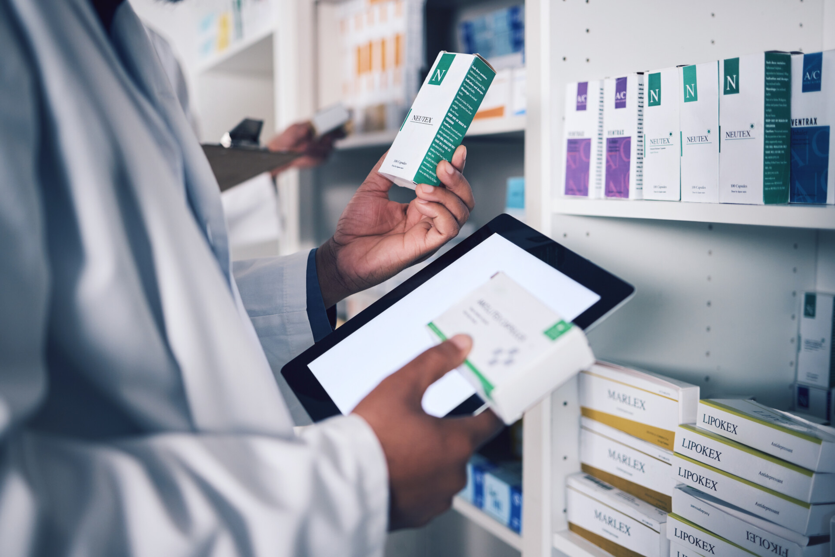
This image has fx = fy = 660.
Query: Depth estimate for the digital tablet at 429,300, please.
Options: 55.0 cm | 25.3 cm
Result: 55.0 cm
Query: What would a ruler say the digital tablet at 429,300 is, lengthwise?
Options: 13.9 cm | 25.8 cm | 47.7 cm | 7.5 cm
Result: 25.8 cm
